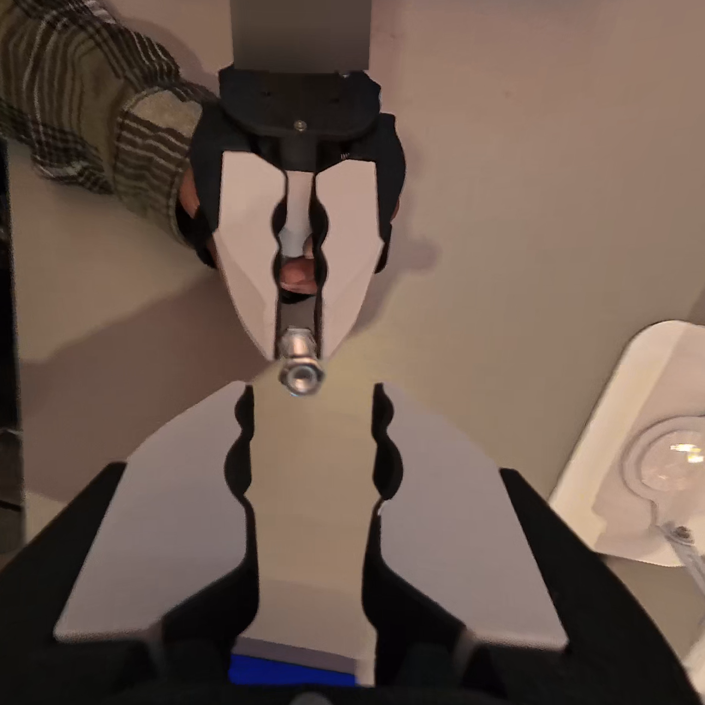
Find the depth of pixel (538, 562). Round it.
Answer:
Approximately 0.07 m
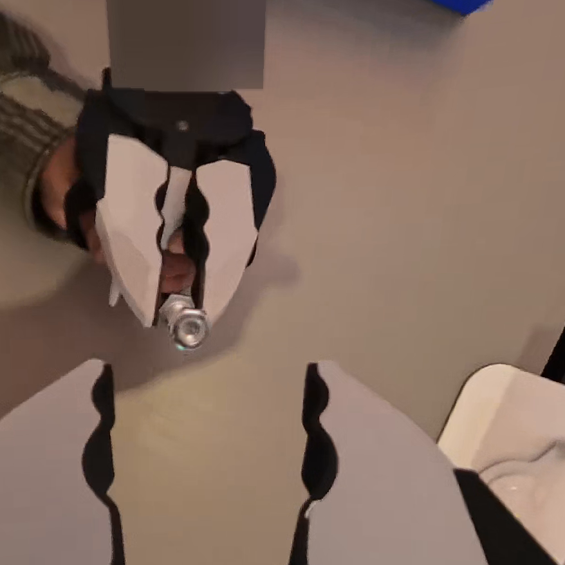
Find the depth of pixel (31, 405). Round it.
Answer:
Approximately 0.10 m
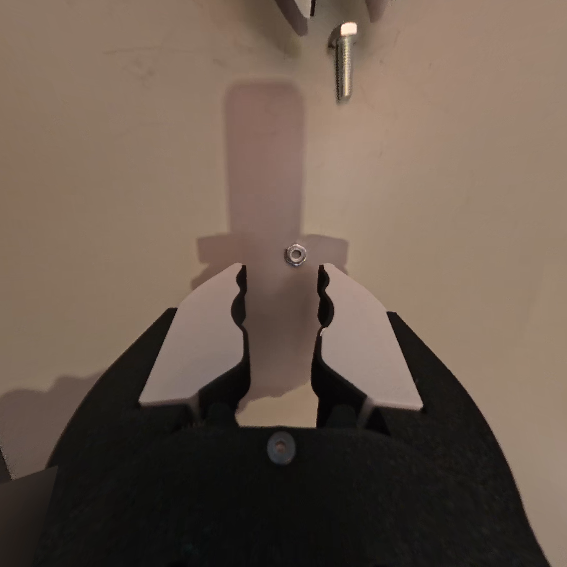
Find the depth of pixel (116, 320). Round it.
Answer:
Approximately 0.18 m
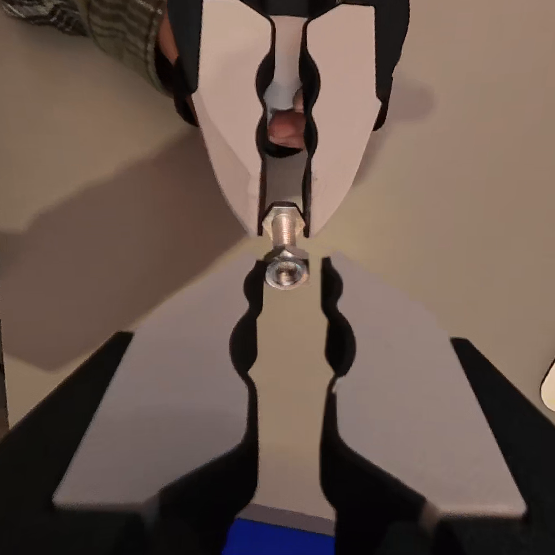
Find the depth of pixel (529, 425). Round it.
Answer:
Approximately 0.07 m
